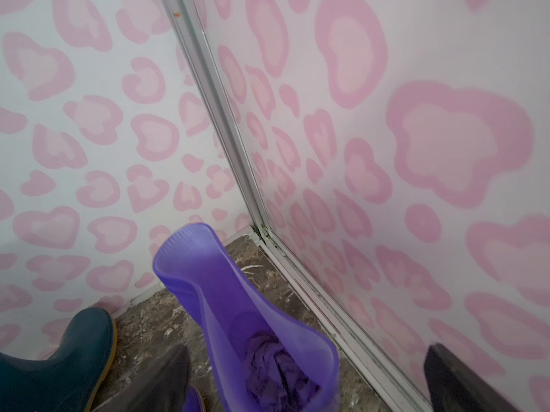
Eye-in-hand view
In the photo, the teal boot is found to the left of the gripper.
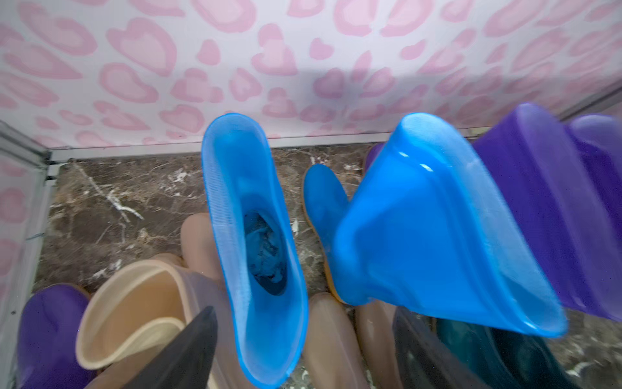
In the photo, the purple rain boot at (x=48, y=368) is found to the left of the gripper.
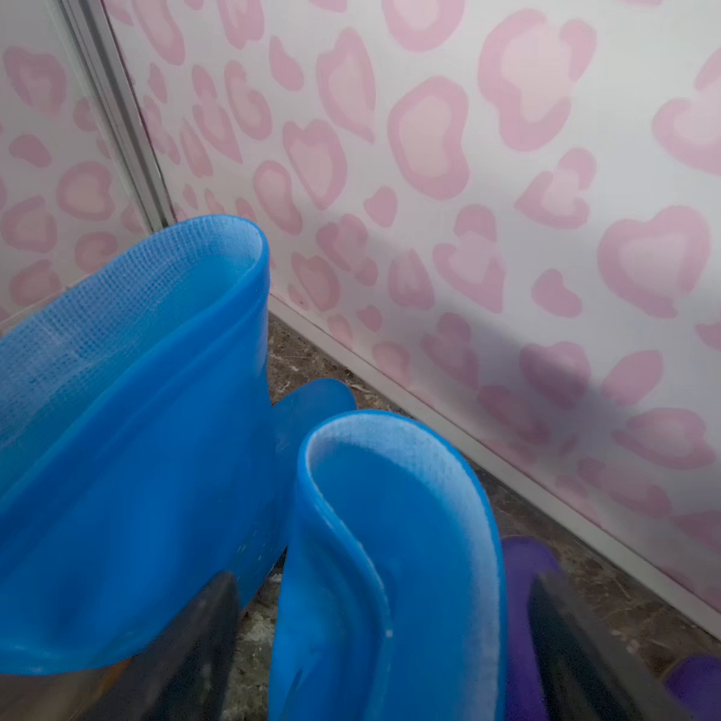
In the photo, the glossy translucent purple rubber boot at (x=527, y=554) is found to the right of the gripper.
